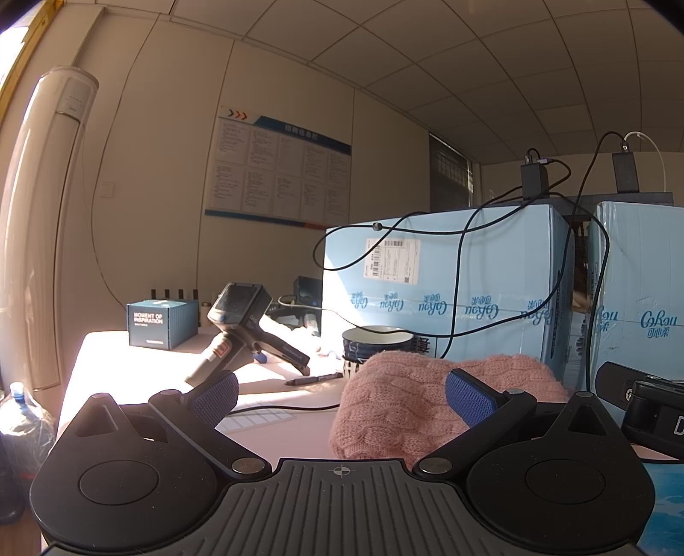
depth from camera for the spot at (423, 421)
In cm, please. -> approximately 24 centimeters
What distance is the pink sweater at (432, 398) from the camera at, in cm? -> approximately 26 centimeters
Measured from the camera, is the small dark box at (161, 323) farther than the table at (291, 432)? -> yes
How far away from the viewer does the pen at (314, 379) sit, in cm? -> approximately 50 centimeters
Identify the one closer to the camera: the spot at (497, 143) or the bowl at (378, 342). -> the bowl at (378, 342)
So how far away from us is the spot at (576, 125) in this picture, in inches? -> approximately 92 inches
